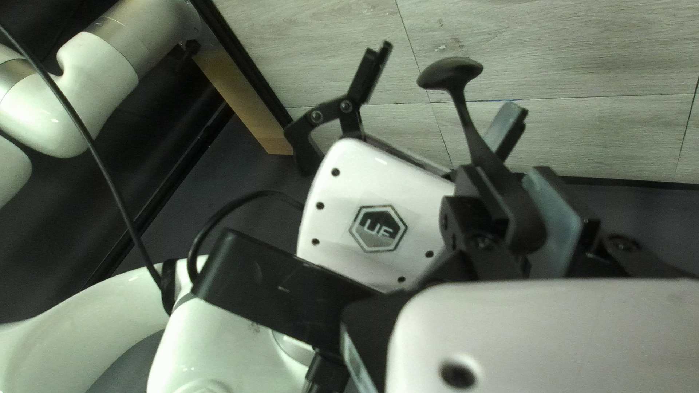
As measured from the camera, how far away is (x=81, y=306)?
1.093ft

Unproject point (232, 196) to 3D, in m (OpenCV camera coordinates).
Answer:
(-0.275, 0.001, 0.948)

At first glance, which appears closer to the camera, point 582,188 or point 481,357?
point 481,357

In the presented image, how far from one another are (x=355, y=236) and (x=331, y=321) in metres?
0.07

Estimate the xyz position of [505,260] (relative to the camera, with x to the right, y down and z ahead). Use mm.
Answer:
(44, 18, 108)

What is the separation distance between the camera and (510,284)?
81 millimetres

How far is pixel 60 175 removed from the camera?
0.91 meters

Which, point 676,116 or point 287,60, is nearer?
point 676,116

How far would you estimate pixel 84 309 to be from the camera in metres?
0.34

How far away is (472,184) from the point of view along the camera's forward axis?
0.14 m

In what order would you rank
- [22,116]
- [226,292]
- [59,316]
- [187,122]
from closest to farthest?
[226,292] < [59,316] < [22,116] < [187,122]

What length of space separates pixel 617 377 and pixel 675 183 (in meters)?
0.65

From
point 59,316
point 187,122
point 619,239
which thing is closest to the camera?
point 619,239

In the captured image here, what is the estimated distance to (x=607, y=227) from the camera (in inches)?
23.50

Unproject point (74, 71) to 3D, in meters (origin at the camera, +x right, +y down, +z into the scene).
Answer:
(-0.365, -0.168, 0.525)

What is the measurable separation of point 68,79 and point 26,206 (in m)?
0.52

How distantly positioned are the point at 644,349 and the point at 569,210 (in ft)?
0.21

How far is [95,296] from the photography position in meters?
0.34

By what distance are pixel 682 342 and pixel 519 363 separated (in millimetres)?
30

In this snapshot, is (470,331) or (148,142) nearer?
(470,331)

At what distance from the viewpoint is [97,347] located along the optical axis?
342 mm

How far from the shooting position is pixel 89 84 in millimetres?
534

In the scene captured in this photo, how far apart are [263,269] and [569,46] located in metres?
0.43
